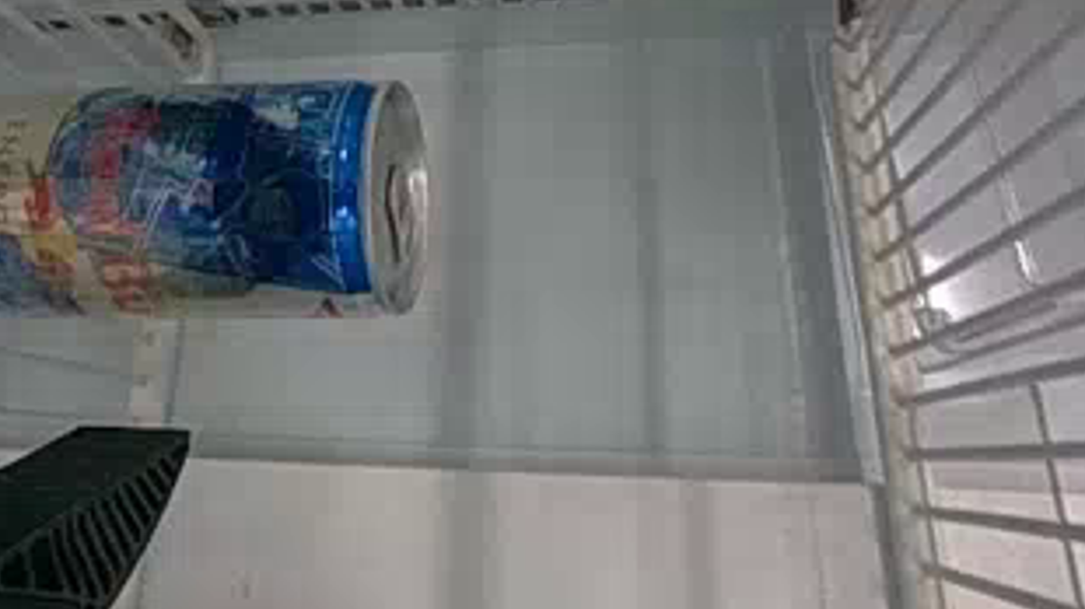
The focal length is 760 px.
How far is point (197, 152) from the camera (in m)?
0.152
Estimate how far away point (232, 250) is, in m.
0.151
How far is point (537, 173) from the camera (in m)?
0.330
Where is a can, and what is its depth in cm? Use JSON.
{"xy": [225, 201], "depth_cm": 14.9}
